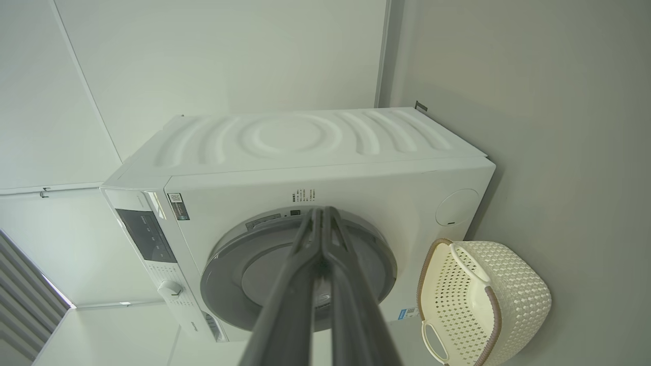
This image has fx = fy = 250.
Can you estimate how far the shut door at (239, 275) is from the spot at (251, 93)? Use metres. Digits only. 0.71
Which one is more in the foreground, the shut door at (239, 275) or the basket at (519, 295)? basket
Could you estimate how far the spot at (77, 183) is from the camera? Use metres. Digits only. 1.05
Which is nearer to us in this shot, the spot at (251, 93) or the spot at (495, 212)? spot at (495, 212)
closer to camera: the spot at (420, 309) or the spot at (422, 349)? spot at (420, 309)
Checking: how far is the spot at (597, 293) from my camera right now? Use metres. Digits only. 0.37
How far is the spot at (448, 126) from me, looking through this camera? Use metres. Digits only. 0.74
